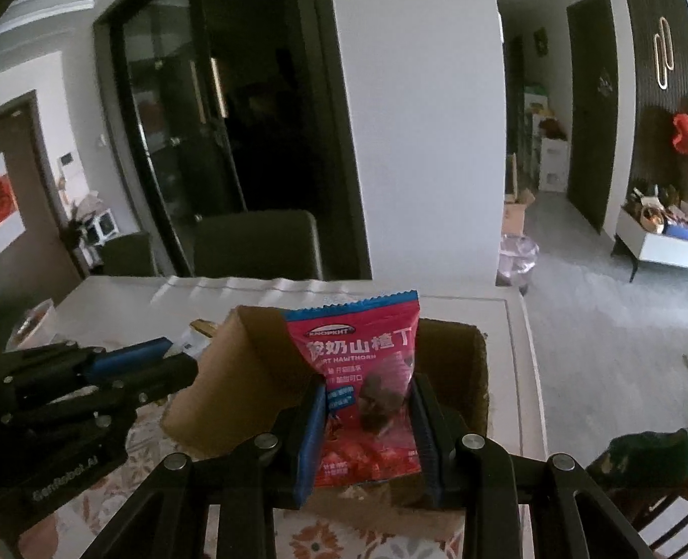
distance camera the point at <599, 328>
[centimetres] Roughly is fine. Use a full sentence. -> Relative to the camera, the point at <599, 328> sits at a depth of 117 cm.
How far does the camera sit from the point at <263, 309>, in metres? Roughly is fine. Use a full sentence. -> The point at <263, 309> is at a depth of 0.29 m.
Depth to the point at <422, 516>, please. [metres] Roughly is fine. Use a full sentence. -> The point at <422, 516> lies at roughly 0.12 m from the camera.
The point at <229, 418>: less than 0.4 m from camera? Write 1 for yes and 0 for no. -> 1
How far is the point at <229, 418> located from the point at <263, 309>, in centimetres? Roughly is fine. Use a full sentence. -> The distance separating the point at <229, 418> and the point at <263, 309> is roughly 12 cm.
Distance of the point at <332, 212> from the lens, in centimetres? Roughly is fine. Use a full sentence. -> The camera is separated from the point at <332, 212> by 154 cm.
